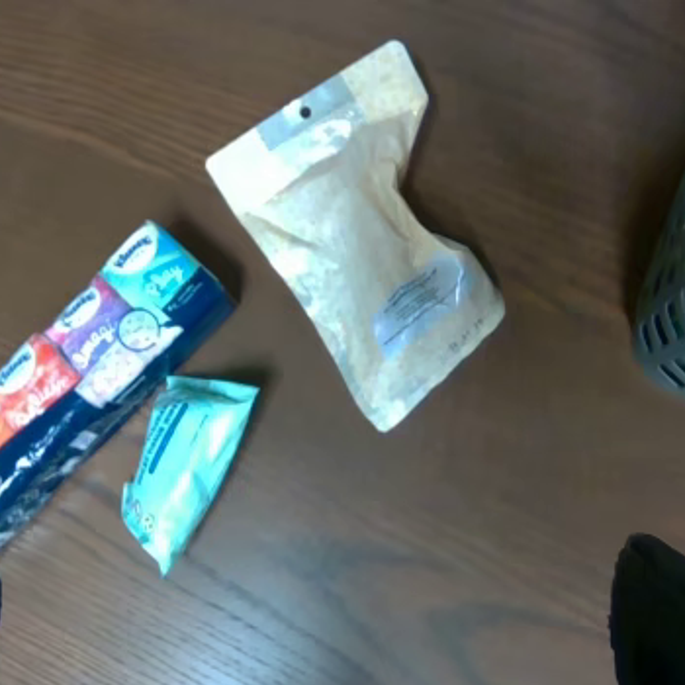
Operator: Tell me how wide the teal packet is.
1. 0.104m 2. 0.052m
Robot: 2
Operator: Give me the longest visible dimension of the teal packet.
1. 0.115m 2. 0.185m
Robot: 1
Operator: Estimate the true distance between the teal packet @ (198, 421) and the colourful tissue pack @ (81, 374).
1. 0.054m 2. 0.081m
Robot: 2
